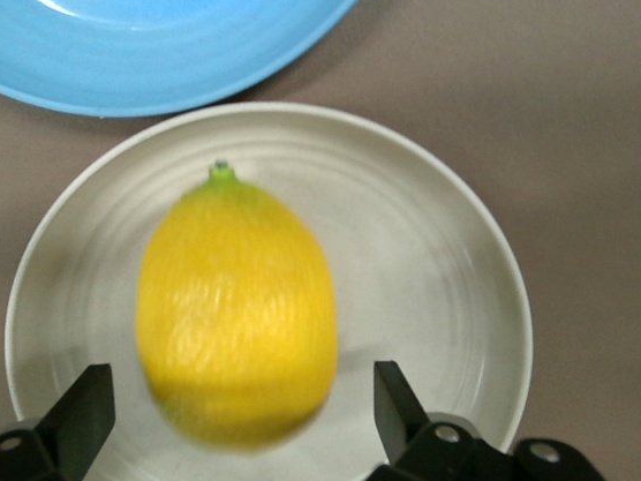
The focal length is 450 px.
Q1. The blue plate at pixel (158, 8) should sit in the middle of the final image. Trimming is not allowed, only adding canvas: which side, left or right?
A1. Left

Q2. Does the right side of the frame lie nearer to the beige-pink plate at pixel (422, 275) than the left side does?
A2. Yes

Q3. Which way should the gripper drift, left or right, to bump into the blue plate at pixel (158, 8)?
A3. Left

